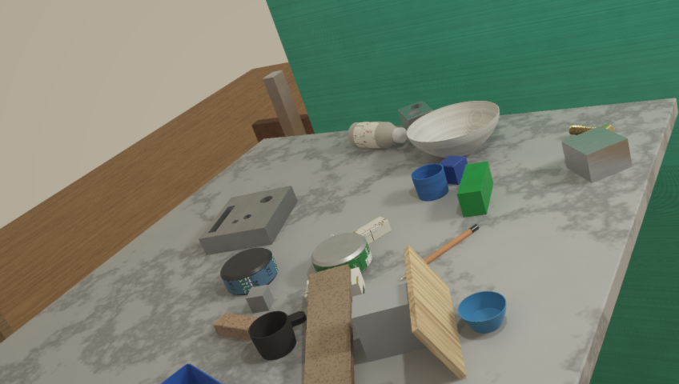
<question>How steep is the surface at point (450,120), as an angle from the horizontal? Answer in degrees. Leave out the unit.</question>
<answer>52</answer>
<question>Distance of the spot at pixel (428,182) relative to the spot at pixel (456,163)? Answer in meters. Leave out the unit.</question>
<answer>0.06</answer>
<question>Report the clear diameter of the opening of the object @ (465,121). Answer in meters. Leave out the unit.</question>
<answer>0.17</answer>
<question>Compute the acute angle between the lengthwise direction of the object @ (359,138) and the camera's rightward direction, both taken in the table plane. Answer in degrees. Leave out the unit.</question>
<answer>42</answer>
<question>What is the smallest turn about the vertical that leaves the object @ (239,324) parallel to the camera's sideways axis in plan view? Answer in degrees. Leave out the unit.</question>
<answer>33</answer>
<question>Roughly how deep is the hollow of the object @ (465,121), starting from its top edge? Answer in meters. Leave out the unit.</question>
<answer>0.06</answer>
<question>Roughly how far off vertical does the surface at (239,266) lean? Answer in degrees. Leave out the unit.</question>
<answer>90</answer>
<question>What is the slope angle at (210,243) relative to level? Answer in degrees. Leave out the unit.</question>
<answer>90</answer>
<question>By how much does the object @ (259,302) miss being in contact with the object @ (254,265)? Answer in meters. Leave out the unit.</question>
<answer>0.03</answer>
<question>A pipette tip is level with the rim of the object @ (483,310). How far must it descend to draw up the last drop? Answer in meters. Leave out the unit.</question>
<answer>0.02</answer>
